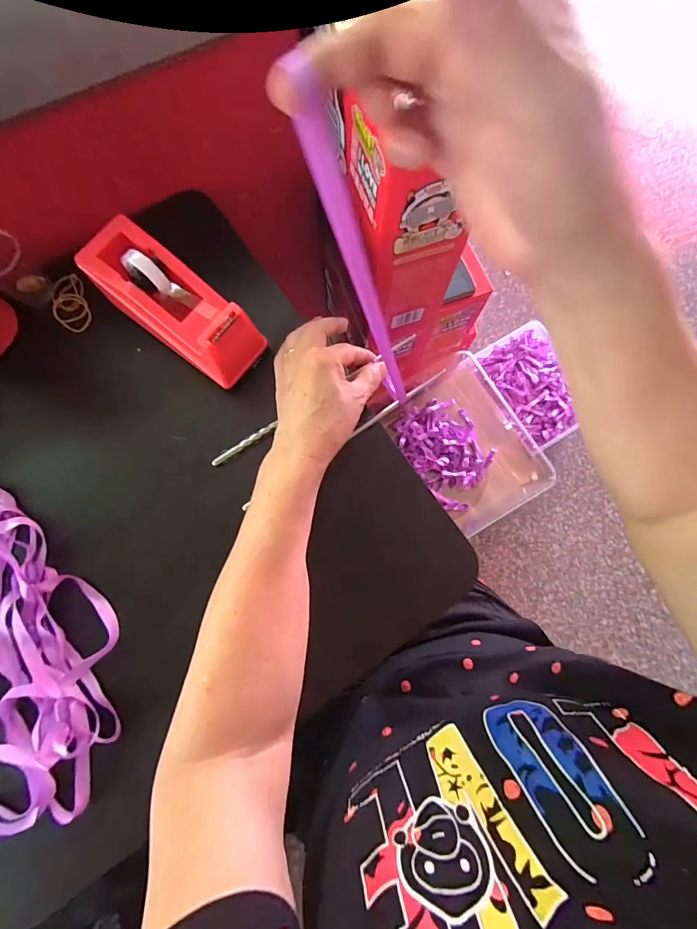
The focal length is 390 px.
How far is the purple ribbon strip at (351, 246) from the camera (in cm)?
25.7
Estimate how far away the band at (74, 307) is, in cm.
39.0
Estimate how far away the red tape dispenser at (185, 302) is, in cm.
34.5
